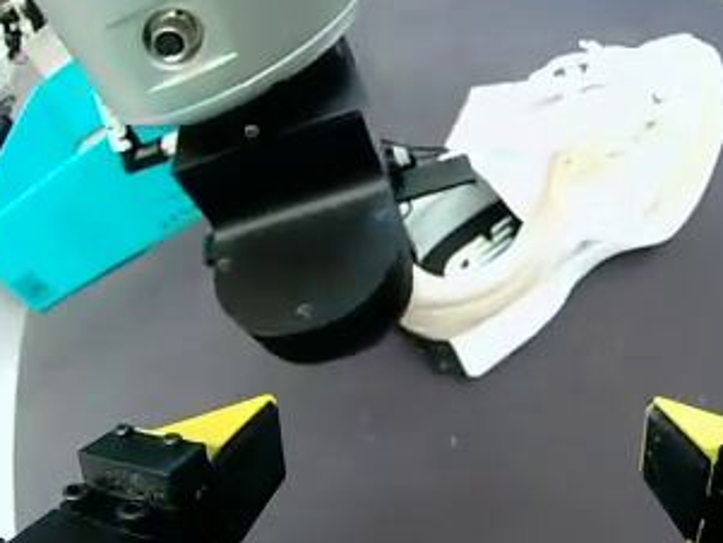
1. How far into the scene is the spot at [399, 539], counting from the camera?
~28 cm
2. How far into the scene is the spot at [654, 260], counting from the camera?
~31 cm
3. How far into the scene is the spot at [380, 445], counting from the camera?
~32 cm
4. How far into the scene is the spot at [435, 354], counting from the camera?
~32 cm
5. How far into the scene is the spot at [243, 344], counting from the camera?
~41 cm
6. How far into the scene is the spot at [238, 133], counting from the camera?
~16 cm
